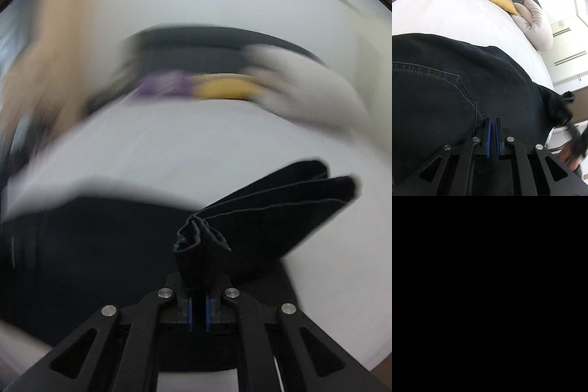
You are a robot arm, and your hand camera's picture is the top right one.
**Question:** How far away from the viewer does pixel (472, 140) sit? Tell me briefly.
**Answer:** The camera is 79 mm from pixel (472, 140).

**Question:** Tell me which of pixel (447, 123) and pixel (488, 88) is more distant from the lens. Tell me briefly.
**Answer:** I think pixel (488, 88).

**Question:** Could you estimate how much farther pixel (461, 126) is from the camera than pixel (529, 152)? Tell me briefly.
**Answer:** The gap is 36 mm.

**Question:** Pixel (568, 65): how much farther than pixel (543, 30)? Tell me briefly.
**Answer:** 978 mm farther.

**Question:** Distance, pixel (447, 123) to pixel (529, 152)? Tell me briefly.
**Answer:** Best guess: 89 mm.

